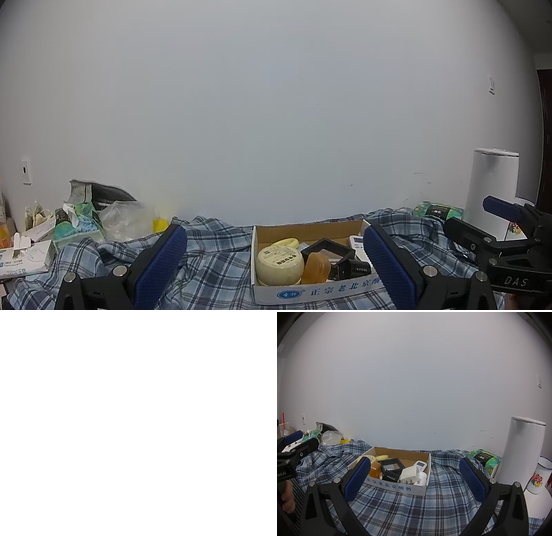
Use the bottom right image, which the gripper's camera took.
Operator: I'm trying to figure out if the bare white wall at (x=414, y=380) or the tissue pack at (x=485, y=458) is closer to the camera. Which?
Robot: The tissue pack.
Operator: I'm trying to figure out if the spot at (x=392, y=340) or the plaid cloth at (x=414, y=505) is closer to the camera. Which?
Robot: The plaid cloth at (x=414, y=505).
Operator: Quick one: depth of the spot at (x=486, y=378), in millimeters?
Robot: Approx. 396 mm.
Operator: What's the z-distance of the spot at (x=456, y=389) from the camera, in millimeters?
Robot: Approx. 432 mm.
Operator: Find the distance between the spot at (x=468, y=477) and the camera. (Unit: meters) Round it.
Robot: Approx. 0.08 m.
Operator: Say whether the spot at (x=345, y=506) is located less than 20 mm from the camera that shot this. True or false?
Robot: False.
